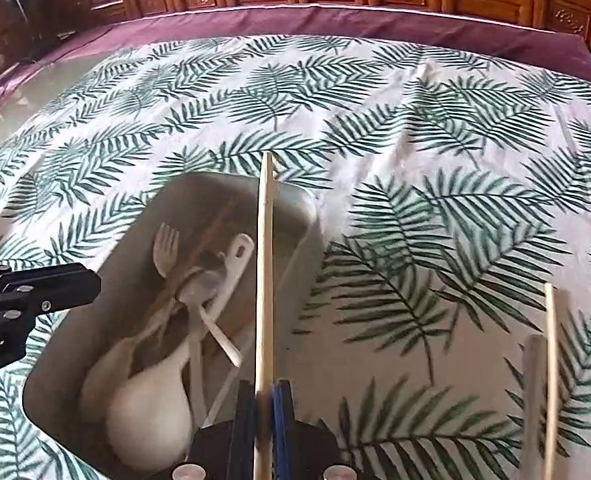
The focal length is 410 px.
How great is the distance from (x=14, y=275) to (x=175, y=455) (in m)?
0.133

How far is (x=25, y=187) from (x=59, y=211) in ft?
0.362

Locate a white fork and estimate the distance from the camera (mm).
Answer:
(167, 247), 302 mm

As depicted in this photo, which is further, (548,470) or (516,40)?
(516,40)

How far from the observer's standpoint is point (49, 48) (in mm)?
1399

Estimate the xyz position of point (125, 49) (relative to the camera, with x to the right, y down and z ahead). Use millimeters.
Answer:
(-334, -400, 731)

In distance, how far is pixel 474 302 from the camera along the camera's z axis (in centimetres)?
25.9

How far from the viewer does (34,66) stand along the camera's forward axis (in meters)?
1.245

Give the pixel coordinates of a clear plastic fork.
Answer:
(531, 418)

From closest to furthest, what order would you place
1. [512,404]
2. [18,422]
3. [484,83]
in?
[512,404]
[18,422]
[484,83]

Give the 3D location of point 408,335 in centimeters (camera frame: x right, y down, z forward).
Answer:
(7.2, 5.9, 25.0)

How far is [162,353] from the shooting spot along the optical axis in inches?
9.62

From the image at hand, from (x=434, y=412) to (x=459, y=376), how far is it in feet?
0.092

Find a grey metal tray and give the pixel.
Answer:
(306, 217)

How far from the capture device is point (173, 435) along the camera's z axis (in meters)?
0.204

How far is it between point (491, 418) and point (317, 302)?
13.5cm

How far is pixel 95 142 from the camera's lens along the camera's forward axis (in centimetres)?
48.0

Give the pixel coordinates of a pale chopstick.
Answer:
(264, 270)

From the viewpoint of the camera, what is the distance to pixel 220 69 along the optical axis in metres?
0.561

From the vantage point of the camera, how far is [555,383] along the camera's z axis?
8.19 inches
